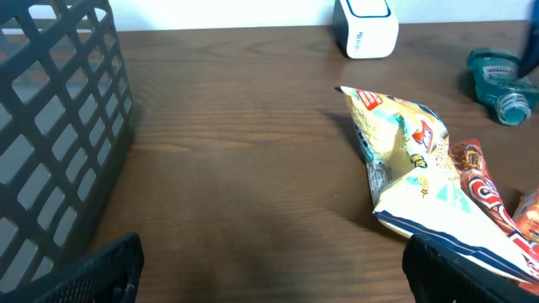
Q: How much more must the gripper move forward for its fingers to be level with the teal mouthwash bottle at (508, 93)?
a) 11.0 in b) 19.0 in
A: a
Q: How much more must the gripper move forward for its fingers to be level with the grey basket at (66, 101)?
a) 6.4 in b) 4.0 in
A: b
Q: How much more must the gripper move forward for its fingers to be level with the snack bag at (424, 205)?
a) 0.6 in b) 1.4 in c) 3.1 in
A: c
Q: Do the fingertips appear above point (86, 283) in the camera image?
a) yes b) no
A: a
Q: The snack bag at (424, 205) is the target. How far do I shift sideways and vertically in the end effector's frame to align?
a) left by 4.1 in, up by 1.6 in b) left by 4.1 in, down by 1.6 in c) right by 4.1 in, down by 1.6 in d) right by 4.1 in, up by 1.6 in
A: c
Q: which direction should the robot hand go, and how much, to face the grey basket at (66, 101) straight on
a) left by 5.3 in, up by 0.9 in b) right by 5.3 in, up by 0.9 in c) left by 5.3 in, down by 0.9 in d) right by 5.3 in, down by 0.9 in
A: a
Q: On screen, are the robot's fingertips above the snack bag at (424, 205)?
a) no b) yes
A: a
